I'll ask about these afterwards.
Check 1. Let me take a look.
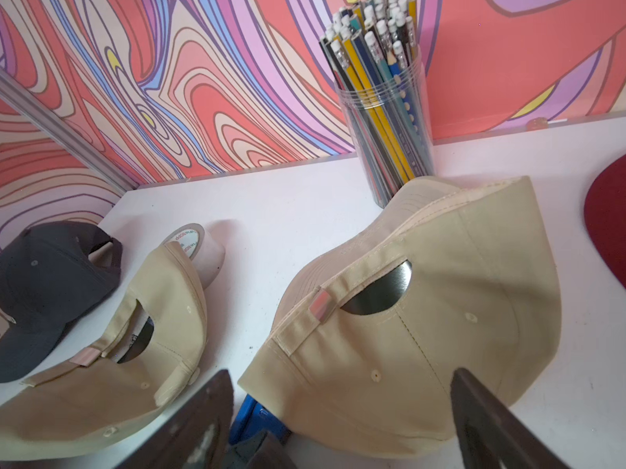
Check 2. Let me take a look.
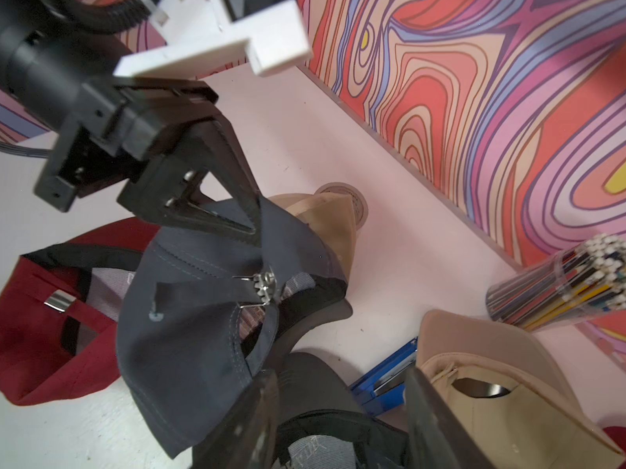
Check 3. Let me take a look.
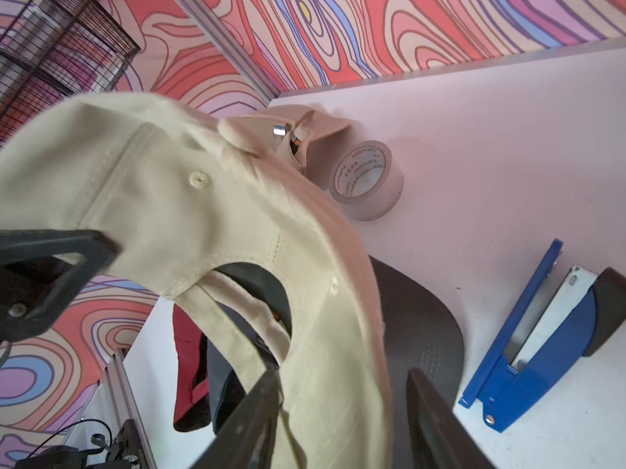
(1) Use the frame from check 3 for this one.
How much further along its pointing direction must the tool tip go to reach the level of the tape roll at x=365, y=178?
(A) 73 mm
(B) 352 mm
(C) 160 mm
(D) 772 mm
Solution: B
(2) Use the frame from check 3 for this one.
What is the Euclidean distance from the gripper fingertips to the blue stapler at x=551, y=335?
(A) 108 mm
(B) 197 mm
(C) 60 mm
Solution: B
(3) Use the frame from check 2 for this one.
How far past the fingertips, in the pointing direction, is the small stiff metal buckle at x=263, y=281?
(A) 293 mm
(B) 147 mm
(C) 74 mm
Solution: C
